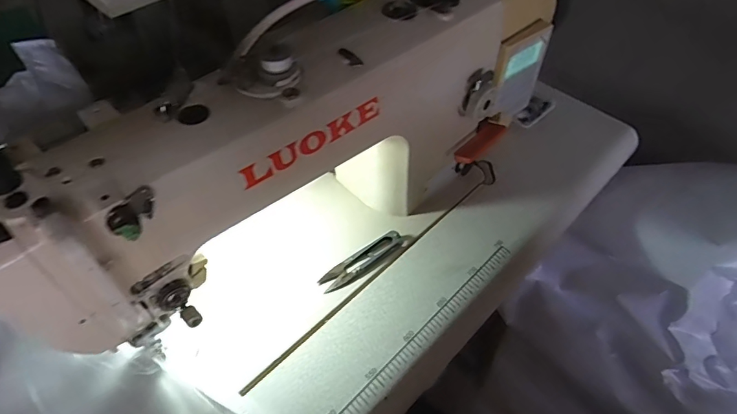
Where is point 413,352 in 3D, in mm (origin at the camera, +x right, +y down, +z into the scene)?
(43, 138, 423)

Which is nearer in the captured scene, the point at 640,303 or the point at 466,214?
the point at 466,214

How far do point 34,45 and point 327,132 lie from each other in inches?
61.36

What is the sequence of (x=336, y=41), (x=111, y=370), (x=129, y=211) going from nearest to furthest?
(x=129, y=211) < (x=336, y=41) < (x=111, y=370)

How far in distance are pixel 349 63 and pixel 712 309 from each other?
0.58 metres

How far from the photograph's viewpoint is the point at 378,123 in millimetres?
378

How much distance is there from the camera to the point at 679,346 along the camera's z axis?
567 millimetres

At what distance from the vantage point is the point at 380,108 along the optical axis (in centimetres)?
36.6

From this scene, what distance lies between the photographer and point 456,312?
44.9cm

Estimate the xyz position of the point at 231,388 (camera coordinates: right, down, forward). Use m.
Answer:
(-0.120, 0.161, 0.399)

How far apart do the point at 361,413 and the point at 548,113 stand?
0.49m

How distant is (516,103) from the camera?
0.53 meters

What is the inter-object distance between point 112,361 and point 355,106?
30.3 centimetres

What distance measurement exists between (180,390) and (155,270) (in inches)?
5.72

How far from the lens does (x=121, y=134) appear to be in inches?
11.41

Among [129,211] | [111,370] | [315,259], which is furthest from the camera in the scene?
[315,259]

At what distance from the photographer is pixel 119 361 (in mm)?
397

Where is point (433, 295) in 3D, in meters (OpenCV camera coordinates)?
(0.068, 0.092, 0.460)

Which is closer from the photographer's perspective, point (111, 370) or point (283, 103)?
point (283, 103)

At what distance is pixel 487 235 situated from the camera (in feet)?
1.67

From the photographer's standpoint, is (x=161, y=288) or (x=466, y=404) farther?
(x=466, y=404)

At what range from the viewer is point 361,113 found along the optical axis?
13.97 inches

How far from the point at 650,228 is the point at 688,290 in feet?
0.30
